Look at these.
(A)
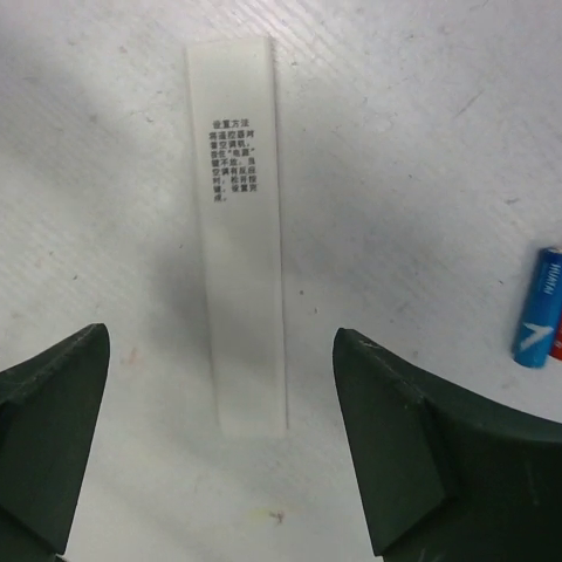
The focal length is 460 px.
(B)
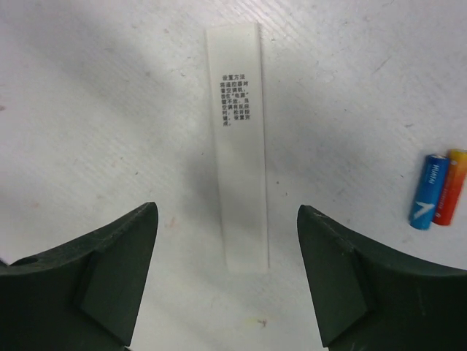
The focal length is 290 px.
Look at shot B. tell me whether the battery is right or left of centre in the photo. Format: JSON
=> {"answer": "right"}
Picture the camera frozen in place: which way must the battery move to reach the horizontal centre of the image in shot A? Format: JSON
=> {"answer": "left"}
